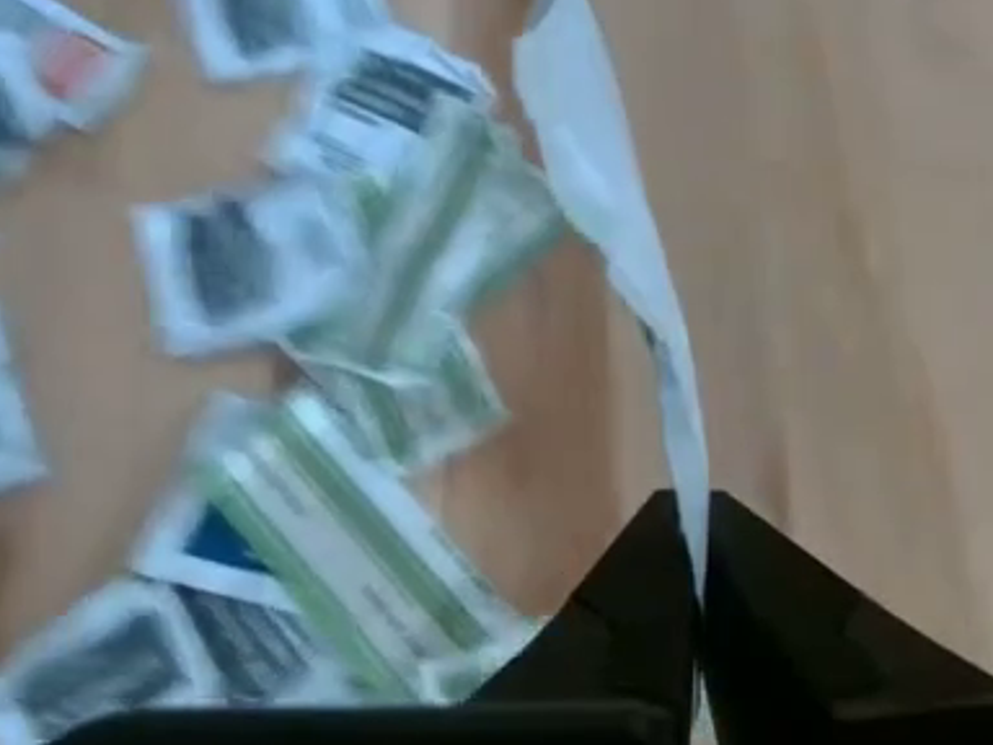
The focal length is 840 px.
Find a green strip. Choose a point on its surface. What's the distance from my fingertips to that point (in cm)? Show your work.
Where the fingertips would meet: pixel (703, 523), depth ~ 10.9 cm
Green strip: pixel (365, 523), depth ~ 20.2 cm
Forward = object depth - fingertip depth = 20.2 - 10.9 = 9.3 cm
Right of the fingertips ~ -7.2 cm
Down from the fingertips ~ 1.6 cm
Distance = sqrt(forward**2 + right**2 + down**2) = sqrt(9.3**2 + (-7.2)**2 + 1.6**2) = 11.9 cm
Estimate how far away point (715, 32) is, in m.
0.26
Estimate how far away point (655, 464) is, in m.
0.21
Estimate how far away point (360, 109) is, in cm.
23.8
